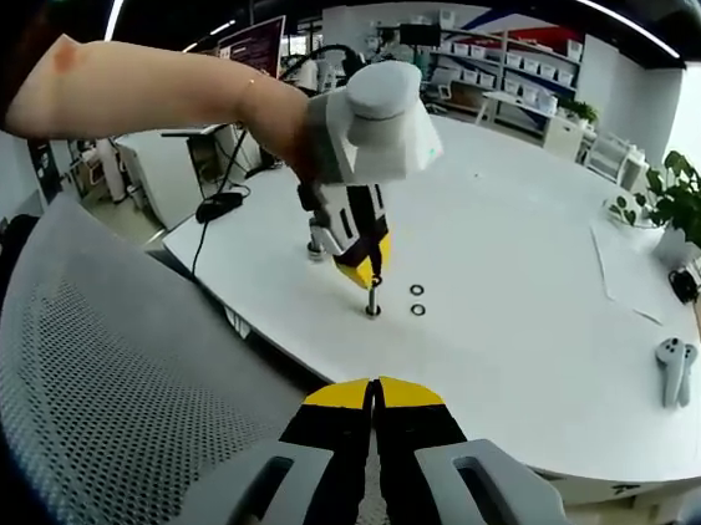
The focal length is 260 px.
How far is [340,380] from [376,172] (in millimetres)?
218

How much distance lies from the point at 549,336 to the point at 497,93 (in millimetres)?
3610

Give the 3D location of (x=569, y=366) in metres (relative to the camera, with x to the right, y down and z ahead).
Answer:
(0.286, 0.138, 0.234)

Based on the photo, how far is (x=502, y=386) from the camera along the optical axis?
0.783 feet

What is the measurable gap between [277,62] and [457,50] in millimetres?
5235

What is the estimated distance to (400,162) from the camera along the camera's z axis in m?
0.136

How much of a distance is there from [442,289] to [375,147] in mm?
263

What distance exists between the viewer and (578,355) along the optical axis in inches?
9.53

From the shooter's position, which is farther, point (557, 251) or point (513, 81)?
point (513, 81)

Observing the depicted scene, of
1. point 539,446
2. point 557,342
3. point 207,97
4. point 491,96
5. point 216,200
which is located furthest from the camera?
point 491,96

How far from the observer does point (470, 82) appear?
382.1 cm

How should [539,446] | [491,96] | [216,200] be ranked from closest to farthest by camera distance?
[539,446]
[216,200]
[491,96]

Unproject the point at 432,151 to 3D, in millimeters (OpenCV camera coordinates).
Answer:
(54, -74, 157)

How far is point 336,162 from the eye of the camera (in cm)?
15.7

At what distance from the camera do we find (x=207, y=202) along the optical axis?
51.6 cm

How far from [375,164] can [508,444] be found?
0.961ft

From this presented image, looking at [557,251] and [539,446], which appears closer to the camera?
[539,446]

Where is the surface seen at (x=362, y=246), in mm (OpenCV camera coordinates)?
(11, -14, 234)

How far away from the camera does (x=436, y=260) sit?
1.270 ft

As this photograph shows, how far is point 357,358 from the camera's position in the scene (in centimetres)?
28.3

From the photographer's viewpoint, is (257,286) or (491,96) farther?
(491,96)

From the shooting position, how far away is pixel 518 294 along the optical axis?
1.080 ft

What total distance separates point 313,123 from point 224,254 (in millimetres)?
344
